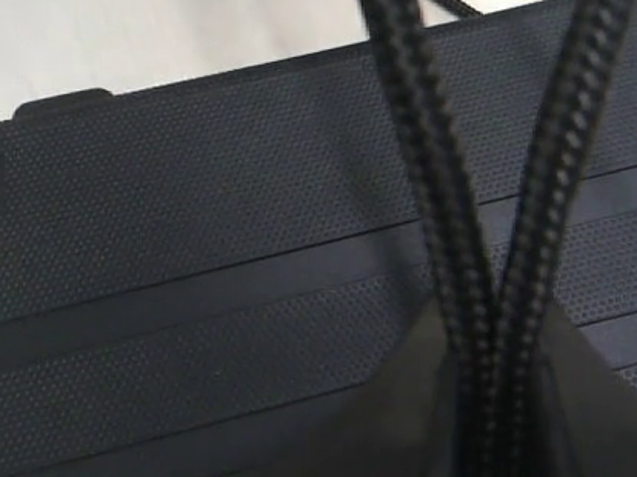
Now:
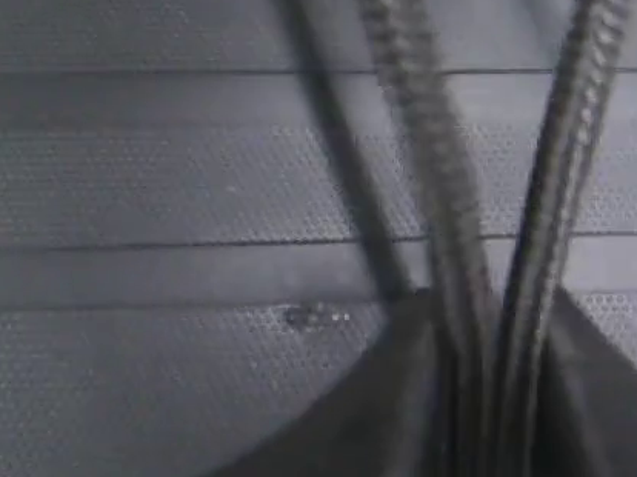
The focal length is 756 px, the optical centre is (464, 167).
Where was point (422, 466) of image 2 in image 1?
on the gripper
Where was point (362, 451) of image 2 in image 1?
on the gripper
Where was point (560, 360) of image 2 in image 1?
on the gripper
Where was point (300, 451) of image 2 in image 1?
on the gripper
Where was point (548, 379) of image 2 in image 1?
on the gripper
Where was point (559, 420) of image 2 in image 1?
on the gripper
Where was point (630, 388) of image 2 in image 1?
on the gripper
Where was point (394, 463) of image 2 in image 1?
on the gripper
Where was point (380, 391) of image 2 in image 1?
on the gripper
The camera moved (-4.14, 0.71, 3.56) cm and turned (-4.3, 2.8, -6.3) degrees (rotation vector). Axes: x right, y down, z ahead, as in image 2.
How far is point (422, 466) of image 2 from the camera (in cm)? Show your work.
Match in image 1: it moves with the camera, so can't triangulate
Depth by eye: about 7.8 cm
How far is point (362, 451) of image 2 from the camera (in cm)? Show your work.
Match in image 1: it moves with the camera, so can't triangulate
Depth by eye: about 6.9 cm
